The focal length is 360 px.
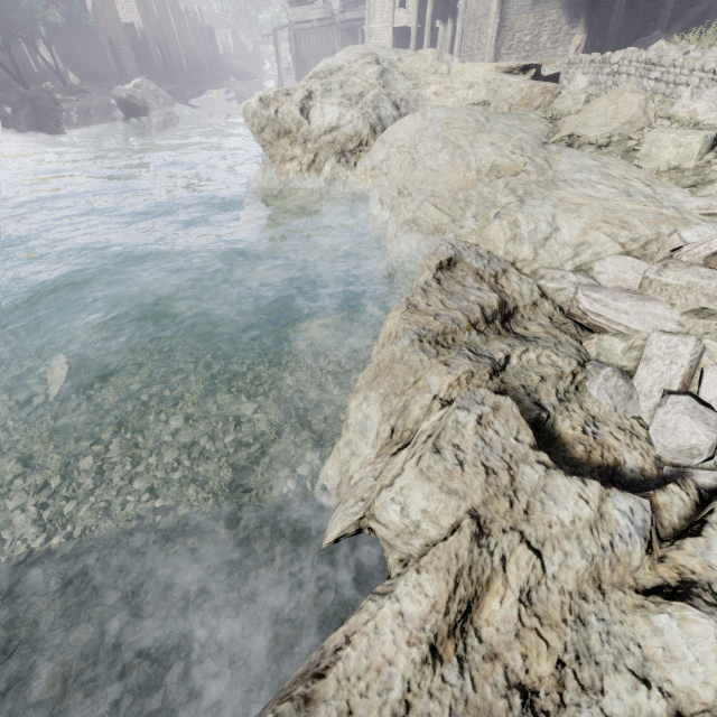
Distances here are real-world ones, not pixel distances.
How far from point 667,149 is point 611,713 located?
6.50 metres

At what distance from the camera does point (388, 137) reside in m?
8.88

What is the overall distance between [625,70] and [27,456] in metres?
14.2

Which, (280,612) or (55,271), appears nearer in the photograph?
(280,612)

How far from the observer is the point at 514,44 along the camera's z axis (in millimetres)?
18953

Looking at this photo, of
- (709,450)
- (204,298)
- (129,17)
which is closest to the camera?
(709,450)

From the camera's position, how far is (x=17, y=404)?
519 centimetres

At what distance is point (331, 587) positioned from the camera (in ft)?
9.55

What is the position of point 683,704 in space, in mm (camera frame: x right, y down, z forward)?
(1461, 1552, 1609)

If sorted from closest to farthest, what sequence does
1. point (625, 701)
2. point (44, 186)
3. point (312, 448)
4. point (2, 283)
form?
1. point (625, 701)
2. point (312, 448)
3. point (2, 283)
4. point (44, 186)

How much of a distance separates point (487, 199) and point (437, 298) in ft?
8.98

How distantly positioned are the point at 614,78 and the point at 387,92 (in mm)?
5919

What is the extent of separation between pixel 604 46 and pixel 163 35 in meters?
64.9

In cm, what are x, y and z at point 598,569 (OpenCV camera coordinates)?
(127, 112, 190)

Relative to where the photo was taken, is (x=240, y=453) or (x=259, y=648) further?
(x=240, y=453)

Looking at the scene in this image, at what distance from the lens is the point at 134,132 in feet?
77.6

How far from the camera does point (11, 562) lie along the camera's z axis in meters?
3.38

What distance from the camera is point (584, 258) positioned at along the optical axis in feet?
13.1

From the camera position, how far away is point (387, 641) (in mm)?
1426

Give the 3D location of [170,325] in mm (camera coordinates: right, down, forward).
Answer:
(-3447, -607, 6586)

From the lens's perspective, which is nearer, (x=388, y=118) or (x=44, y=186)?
(x=388, y=118)

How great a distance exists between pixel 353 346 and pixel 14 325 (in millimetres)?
6624

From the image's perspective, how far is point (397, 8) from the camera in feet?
93.2
